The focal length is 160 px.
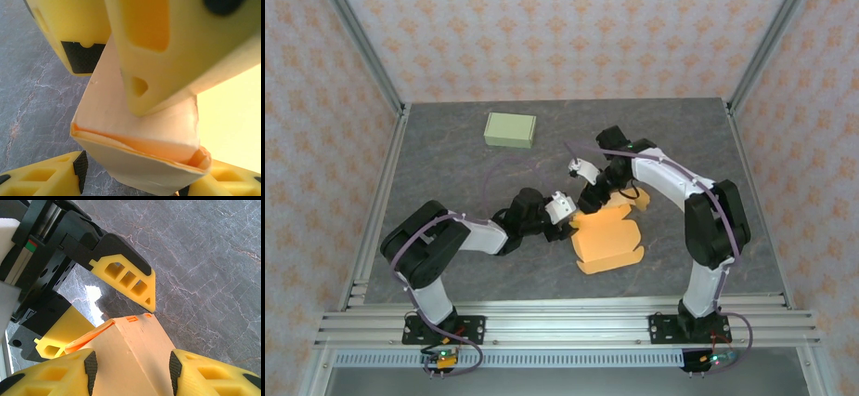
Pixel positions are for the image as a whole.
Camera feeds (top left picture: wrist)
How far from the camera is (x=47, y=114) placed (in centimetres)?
17.7

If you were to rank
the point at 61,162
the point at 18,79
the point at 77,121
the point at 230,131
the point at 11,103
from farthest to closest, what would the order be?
the point at 18,79 > the point at 11,103 > the point at 230,131 > the point at 61,162 > the point at 77,121

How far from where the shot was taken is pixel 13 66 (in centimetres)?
23.5

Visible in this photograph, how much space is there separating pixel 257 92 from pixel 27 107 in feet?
0.814

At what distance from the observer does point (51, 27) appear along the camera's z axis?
66 mm

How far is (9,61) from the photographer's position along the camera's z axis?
24.3 cm

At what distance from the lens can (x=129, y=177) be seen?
0.270ft

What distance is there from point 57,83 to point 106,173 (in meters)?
0.128

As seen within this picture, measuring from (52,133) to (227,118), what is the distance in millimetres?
170

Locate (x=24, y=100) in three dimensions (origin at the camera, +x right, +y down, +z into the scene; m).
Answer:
(-0.126, 0.003, 0.194)

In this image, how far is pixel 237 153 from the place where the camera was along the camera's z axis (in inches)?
5.08

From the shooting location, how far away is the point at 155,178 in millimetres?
66

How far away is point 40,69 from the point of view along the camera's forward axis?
0.730 ft

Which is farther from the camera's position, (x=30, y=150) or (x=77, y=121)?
(x=30, y=150)

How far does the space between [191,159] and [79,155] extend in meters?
0.057

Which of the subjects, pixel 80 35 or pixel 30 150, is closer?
pixel 80 35

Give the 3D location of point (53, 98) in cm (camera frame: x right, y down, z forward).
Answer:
(-8.9, 0.0, 19.0)
